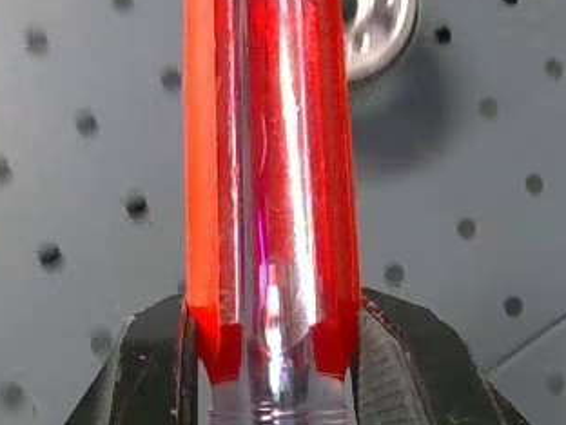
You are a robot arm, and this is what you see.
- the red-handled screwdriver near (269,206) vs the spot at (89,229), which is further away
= spot at (89,229)
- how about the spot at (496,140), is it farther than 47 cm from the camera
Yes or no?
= no
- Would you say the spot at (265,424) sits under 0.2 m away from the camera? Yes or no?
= yes
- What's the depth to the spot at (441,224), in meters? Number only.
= 0.222
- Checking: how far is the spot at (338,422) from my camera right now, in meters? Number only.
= 0.093
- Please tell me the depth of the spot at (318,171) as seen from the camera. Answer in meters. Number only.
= 0.102
